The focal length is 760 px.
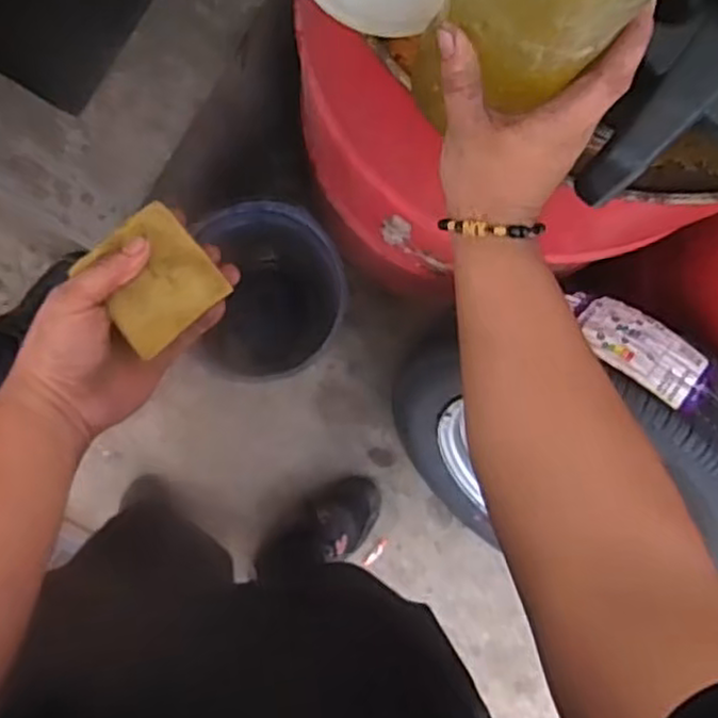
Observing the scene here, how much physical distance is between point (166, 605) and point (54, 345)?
43.0 cm

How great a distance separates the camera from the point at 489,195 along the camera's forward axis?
444mm

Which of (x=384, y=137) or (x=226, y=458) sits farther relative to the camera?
(x=226, y=458)

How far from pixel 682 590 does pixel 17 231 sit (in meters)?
1.33

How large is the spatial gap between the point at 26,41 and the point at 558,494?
1.41m

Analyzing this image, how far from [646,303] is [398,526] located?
60.9 cm

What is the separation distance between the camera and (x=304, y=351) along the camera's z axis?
4.535 ft

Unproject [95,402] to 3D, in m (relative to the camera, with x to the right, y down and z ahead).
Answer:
(-0.165, 0.027, 0.474)

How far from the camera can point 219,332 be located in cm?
137.5

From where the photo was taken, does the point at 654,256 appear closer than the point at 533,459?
No

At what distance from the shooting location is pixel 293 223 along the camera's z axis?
3.728 feet

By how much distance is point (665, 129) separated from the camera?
0.45 m

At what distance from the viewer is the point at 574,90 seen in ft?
1.36

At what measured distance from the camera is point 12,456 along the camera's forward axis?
420mm

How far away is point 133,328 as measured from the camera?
0.48 m

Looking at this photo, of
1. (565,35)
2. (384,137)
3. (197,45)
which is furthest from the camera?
(197,45)

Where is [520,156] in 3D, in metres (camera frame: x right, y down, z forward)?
(0.091, -0.115, 0.429)

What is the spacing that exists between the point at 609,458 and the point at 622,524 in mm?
35

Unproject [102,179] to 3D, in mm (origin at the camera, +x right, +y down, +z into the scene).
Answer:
(-314, -220, 927)

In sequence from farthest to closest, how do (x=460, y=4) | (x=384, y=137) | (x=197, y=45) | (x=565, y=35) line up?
(x=197, y=45) > (x=384, y=137) > (x=460, y=4) > (x=565, y=35)

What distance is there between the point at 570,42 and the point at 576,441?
0.661 feet

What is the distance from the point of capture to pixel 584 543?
384mm
